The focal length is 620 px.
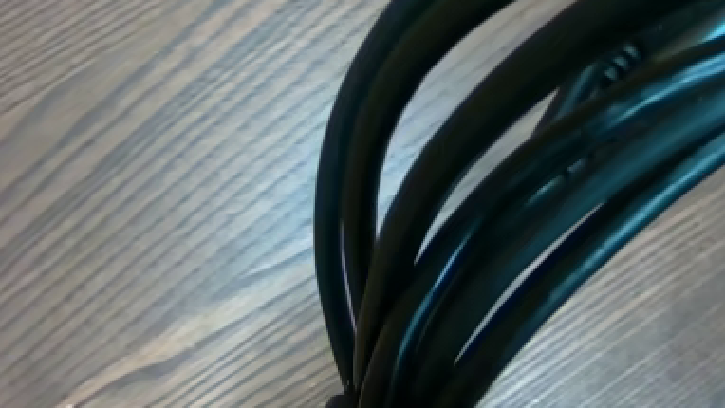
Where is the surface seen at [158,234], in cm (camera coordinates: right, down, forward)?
(-8.8, 1.3, 27.3)

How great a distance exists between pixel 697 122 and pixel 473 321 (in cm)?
3.6

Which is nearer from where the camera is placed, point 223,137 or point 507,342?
point 507,342

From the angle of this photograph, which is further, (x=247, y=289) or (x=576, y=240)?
(x=247, y=289)

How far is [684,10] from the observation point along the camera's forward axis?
0.068 metres

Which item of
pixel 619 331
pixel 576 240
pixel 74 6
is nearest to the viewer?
pixel 576 240

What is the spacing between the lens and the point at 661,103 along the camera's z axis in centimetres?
6.9

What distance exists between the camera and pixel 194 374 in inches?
10.34

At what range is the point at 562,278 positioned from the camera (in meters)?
0.078

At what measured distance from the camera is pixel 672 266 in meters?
0.268

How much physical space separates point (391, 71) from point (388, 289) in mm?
30

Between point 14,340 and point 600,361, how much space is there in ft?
0.820

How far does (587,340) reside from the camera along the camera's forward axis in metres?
0.263

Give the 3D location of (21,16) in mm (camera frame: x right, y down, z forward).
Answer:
(-154, -85, 290)

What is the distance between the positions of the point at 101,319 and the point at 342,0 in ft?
0.582

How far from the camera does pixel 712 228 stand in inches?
10.67

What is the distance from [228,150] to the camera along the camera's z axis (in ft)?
0.913

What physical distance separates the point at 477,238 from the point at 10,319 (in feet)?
0.827

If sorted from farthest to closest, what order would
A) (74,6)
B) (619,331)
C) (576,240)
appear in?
(74,6)
(619,331)
(576,240)

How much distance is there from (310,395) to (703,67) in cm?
22.3

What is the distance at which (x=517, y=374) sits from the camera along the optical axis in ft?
0.857

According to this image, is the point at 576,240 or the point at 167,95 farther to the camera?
the point at 167,95

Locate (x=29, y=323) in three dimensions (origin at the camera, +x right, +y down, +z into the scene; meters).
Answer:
(-0.140, 0.050, 0.267)
